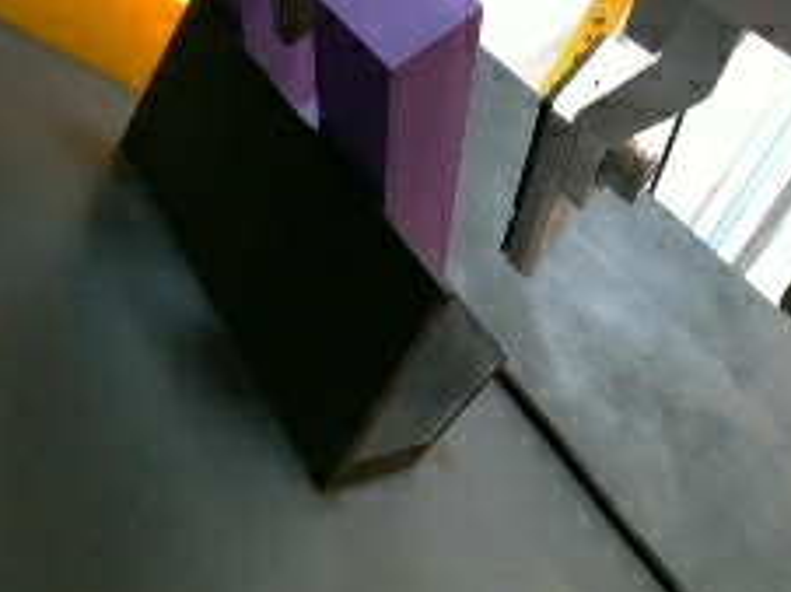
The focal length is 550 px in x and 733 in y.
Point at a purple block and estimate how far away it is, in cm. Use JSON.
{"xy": [397, 40], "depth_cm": 12.2}
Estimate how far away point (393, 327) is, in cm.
13.1
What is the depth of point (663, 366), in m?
0.36
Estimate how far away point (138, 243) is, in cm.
15.4
